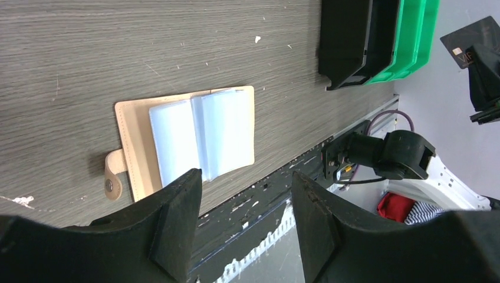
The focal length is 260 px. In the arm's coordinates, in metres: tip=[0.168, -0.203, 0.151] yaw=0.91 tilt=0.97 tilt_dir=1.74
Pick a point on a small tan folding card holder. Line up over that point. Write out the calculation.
Small tan folding card holder: pixel (134, 159)
Where the gripper would land: (156, 143)
Error right in the picture ~ -0.015 m
Error up in the picture ~ -0.015 m
Picture right, in the arm's axes = (cos(yaw), sin(yaw)) = (cos(0.91), sin(0.91)) = (0.614, 0.790)
Picture up, in the arm's axes = (-sin(yaw), cos(yaw)) = (-0.790, 0.614)
Move = error right * picture right + error up * picture up = -0.015 * (0.614, 0.790) + (-0.015) * (-0.790, 0.614) = (0.003, -0.021) m
Target = tip + move = (0.168, -0.203) + (0.003, -0.021) = (0.171, -0.224) m
Length of the move = sqrt(0.003**2 + (-0.021)**2) = 0.021 m
Lined up before moving (within 0.02 m)? 0.021 >= 0.02, so no
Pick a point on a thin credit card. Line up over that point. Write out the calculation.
Thin credit card: pixel (482, 32)
Where the gripper would land: (156, 143)
Error right in the picture ~ 0.382 m
Error up in the picture ~ 0.122 m
Picture right, in the arm's axes = (cos(yaw), sin(yaw)) = (cos(0.91), sin(0.91)) = (0.614, 0.790)
Picture up, in the arm's axes = (-sin(yaw), cos(yaw)) = (-0.790, 0.614)
Move = error right * picture right + error up * picture up = 0.382 * (0.614, 0.790) + 0.122 * (-0.790, 0.614) = (0.138, 0.377) m
Target = tip + move = (0.168, -0.203) + (0.138, 0.377) = (0.306, 0.174) m
Length of the move = sqrt(0.138**2 + 0.377**2) = 0.401 m
Lined up before moving (within 0.02 m)? 0.401 >= 0.02, so no
